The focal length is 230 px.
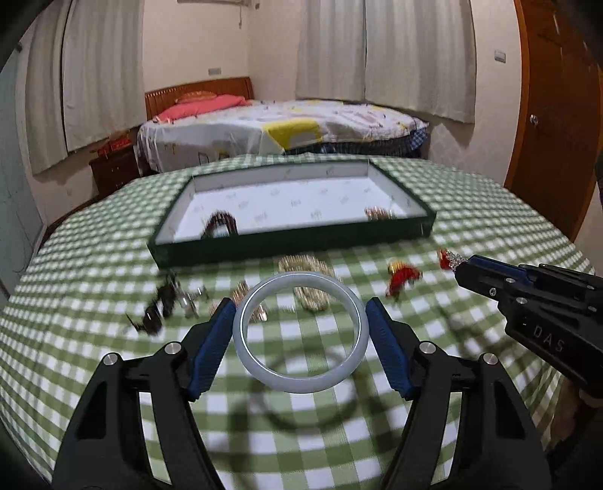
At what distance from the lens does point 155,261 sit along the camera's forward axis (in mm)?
240

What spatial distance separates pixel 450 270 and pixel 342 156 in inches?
19.51

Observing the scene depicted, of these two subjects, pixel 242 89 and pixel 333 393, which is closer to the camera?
pixel 333 393

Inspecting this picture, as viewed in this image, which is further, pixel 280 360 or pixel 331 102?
pixel 331 102

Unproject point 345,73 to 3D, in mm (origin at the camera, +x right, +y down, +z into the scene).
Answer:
(366, -1436, 1562)

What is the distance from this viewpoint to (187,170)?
499 mm

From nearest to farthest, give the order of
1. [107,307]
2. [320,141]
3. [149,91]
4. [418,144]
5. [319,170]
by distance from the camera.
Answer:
[107,307] < [319,170] < [320,141] < [418,144] < [149,91]

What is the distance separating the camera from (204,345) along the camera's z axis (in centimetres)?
7.8

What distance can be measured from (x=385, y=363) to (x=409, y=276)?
0.143 meters

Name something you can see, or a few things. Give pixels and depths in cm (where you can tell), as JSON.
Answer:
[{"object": "wooden door", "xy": [554, 113]}, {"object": "dark green tray", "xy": [294, 239], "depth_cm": 23.3}, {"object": "dark beaded bracelet", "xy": [221, 222]}, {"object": "bed", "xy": [286, 128], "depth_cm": 63.5}, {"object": "pale jade bangle", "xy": [275, 381]}]

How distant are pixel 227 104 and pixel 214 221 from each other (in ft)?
7.124

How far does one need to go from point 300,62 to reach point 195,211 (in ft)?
7.458

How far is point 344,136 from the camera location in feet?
2.720

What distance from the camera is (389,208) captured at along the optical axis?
12.84 inches

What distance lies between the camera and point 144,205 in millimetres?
370

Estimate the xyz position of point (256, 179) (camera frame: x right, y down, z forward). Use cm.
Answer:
(-8.0, -11.2, 39.7)

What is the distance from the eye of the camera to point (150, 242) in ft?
0.695

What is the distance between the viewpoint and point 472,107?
3.561 ft
